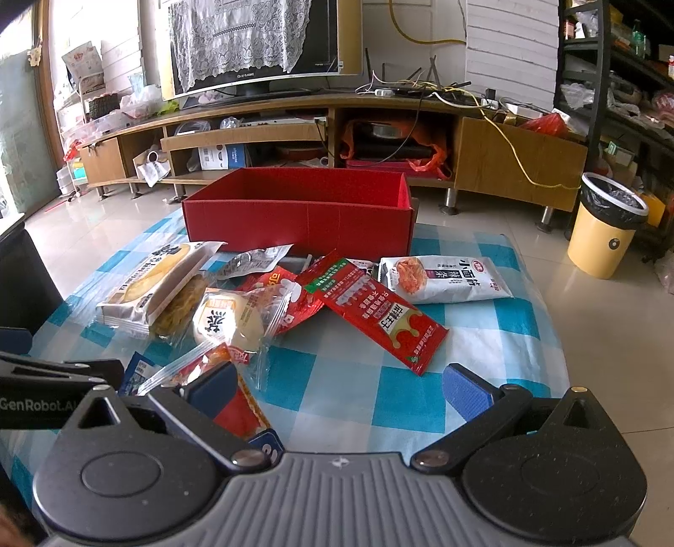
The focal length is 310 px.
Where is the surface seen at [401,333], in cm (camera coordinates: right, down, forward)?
(5.2, 3.4, 26.1)

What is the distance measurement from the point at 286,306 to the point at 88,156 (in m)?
1.802

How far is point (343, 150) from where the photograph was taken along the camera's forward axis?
0.948 meters

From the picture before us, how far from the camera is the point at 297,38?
2.764 feet

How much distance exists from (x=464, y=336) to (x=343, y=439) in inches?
5.75

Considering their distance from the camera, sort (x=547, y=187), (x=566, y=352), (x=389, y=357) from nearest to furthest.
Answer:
(x=389, y=357) → (x=566, y=352) → (x=547, y=187)

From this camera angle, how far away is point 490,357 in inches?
9.94

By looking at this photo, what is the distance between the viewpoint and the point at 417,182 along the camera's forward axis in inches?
36.90

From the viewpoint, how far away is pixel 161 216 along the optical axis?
1.122 m

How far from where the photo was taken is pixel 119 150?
113.2cm

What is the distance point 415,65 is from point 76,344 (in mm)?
1345

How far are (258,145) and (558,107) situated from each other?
4.024 feet

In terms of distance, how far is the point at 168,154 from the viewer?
105.8 cm

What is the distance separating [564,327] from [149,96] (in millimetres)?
1859

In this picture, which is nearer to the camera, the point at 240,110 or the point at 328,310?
the point at 328,310

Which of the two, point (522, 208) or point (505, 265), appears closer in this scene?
point (505, 265)

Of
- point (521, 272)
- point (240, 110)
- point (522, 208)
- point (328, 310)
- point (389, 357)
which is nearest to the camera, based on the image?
point (389, 357)

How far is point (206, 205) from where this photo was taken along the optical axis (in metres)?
0.347

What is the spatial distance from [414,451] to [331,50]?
1180mm

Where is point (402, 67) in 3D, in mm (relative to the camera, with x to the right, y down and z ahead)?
(252, -902, 1000)

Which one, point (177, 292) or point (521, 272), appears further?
point (521, 272)

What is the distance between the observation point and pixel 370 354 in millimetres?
262

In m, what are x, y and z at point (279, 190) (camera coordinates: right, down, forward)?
(-0.102, -0.172, 0.503)
